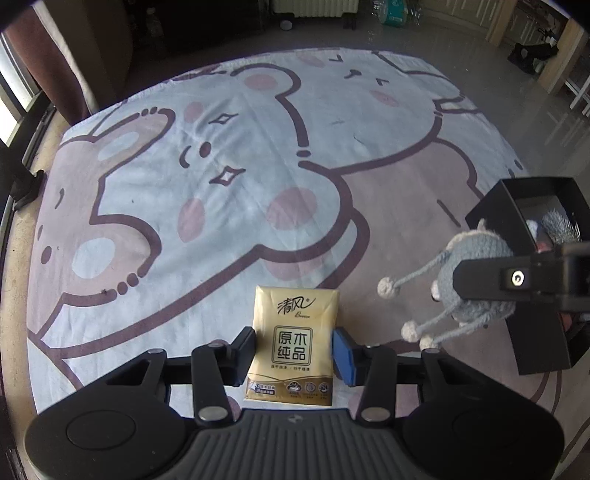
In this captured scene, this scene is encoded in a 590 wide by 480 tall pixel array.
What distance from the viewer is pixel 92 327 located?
20.3 cm

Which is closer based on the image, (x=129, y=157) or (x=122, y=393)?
(x=122, y=393)

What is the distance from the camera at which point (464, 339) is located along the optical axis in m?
0.201

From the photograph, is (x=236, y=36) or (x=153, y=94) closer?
(x=153, y=94)

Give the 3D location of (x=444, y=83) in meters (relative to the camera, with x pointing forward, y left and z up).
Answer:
(0.353, -0.270, 0.335)

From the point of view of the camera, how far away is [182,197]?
0.815 feet

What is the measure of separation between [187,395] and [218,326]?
2.36 inches

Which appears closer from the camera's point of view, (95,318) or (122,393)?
(122,393)

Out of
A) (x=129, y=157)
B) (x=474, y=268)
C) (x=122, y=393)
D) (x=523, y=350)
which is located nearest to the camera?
(x=122, y=393)

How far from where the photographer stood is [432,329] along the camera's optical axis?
0.663 ft

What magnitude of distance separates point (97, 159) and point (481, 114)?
1.946 feet

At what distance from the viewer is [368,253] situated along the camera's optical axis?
22.6 cm

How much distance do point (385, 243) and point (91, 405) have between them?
0.230 metres

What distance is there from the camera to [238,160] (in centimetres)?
26.3

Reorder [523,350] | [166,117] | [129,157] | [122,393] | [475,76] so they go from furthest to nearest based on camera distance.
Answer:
[475,76] → [166,117] → [129,157] → [523,350] → [122,393]

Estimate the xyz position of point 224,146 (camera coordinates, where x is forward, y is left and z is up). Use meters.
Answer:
(0.271, 0.076, 0.134)

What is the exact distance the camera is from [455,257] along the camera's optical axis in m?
0.127

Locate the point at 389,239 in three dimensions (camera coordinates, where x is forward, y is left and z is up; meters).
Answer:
(0.231, -0.084, 0.027)

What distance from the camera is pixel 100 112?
31.5 cm

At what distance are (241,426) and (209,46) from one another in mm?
1093

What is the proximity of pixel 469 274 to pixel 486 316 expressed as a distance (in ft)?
0.087

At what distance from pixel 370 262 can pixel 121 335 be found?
22.5 cm

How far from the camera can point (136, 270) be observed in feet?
0.723
